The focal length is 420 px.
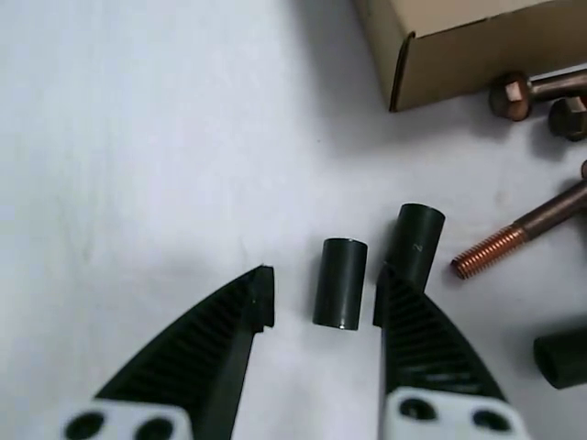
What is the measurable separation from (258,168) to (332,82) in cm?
5.3

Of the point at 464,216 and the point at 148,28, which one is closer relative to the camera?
the point at 464,216

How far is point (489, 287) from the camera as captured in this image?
0.537 feet

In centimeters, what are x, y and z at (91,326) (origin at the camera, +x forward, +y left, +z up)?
(17.7, 8.2, -4.7)

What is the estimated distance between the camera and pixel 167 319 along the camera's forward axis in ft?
0.572

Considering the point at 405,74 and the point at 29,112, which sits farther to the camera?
the point at 29,112

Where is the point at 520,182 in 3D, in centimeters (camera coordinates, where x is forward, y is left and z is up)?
(17.2, -9.6, 1.4)

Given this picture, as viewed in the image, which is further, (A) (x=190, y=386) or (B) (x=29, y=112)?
(B) (x=29, y=112)

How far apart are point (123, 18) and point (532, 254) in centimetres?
22.0

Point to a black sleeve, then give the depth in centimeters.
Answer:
[339,283], 15.6 centimeters

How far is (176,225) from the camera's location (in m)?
0.184

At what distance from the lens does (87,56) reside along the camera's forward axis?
210mm

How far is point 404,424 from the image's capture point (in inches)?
2.93

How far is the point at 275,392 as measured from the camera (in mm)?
163

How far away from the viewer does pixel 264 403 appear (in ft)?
0.534

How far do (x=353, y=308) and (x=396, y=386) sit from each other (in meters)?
0.068

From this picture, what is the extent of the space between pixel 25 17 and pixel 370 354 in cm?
24.0

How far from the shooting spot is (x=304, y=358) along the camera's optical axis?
0.541ft
